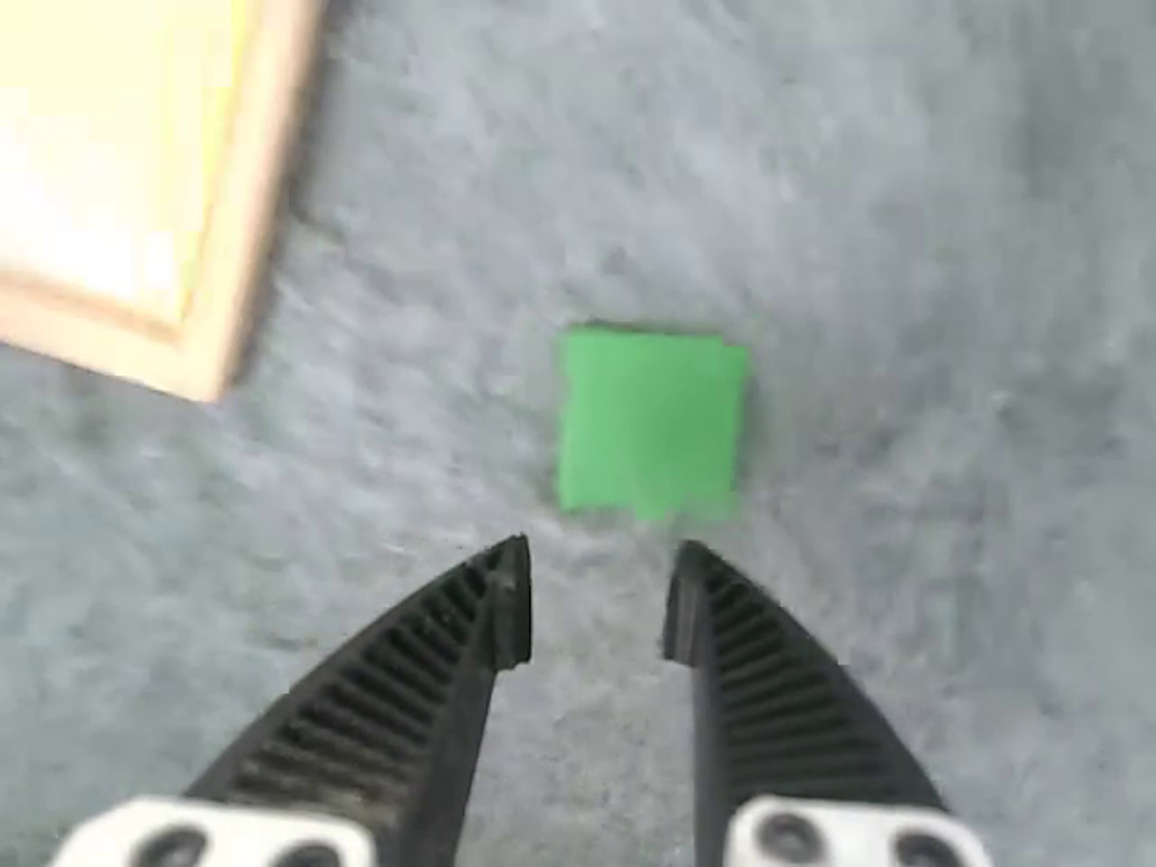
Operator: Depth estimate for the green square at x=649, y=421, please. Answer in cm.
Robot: 16.6 cm.
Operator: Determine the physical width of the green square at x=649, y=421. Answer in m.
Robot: 0.037 m.
